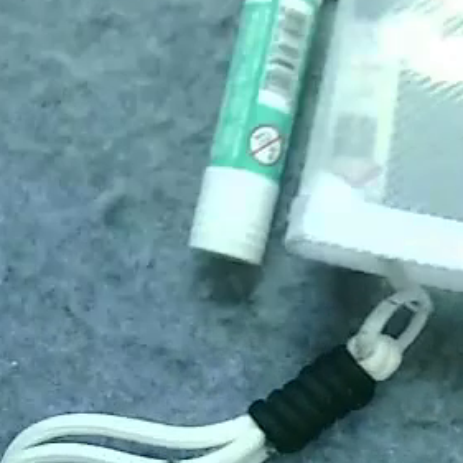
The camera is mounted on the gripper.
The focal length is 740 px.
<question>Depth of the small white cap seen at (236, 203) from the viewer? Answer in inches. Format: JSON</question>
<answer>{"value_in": 7.2}</answer>
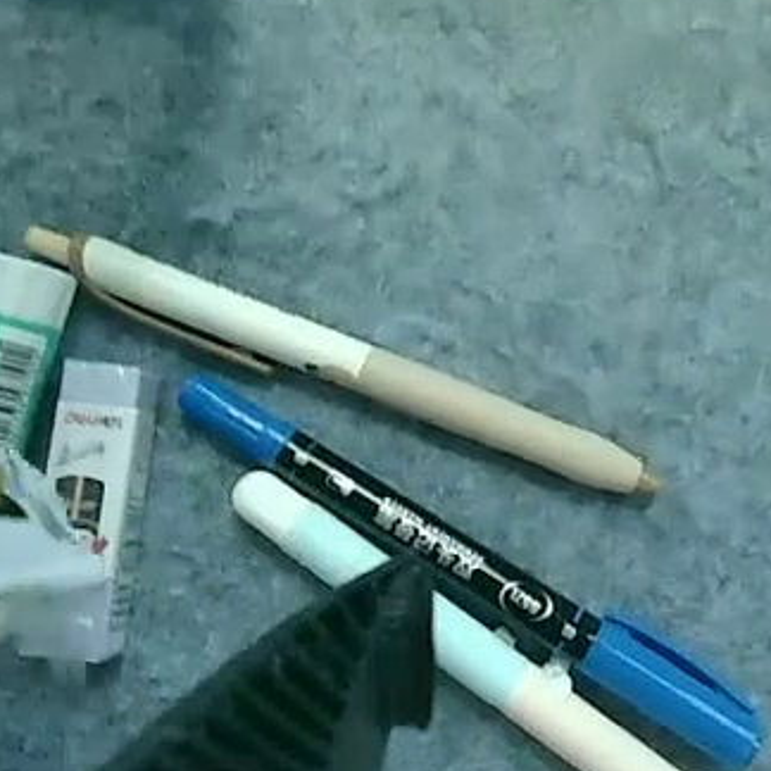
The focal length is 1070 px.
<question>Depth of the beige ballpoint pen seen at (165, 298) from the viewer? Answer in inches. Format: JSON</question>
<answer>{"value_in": 8.8}</answer>
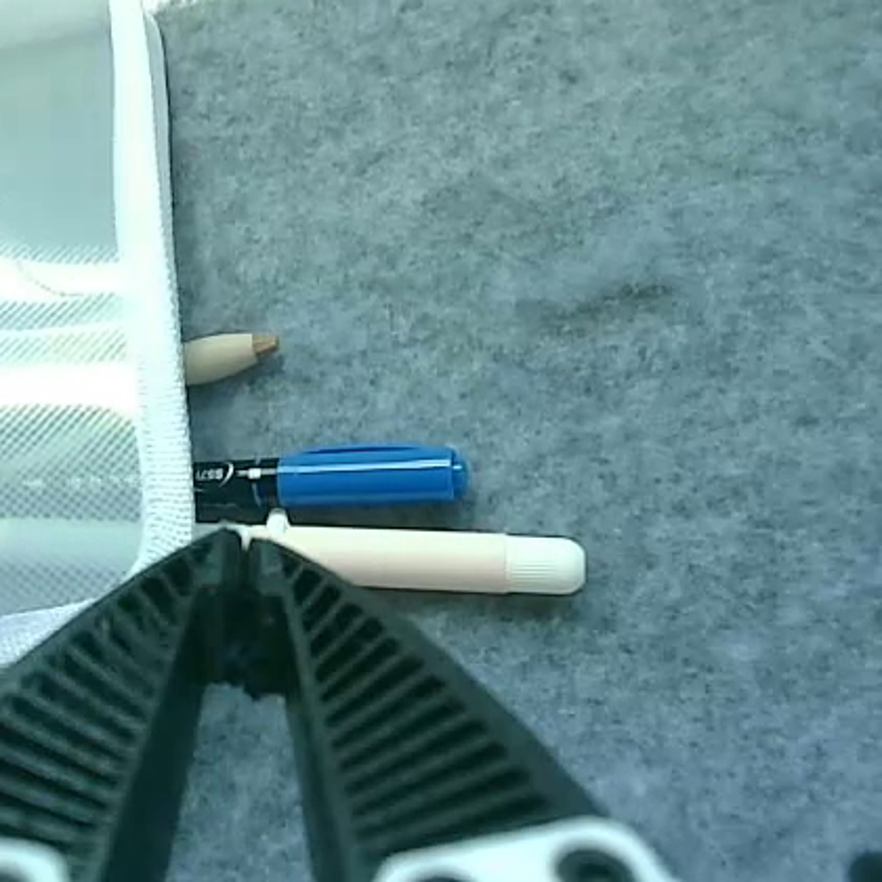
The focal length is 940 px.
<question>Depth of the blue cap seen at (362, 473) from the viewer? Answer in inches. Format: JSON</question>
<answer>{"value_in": 7.9}</answer>
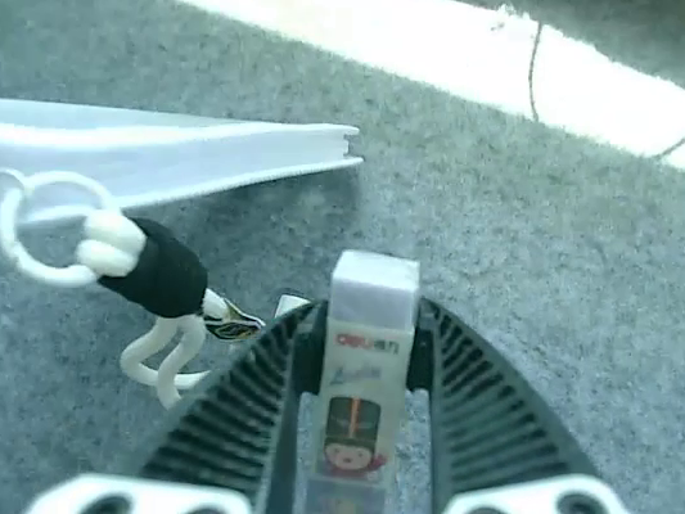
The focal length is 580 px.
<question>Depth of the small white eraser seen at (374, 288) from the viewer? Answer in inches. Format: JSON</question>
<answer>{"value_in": 4.6}</answer>
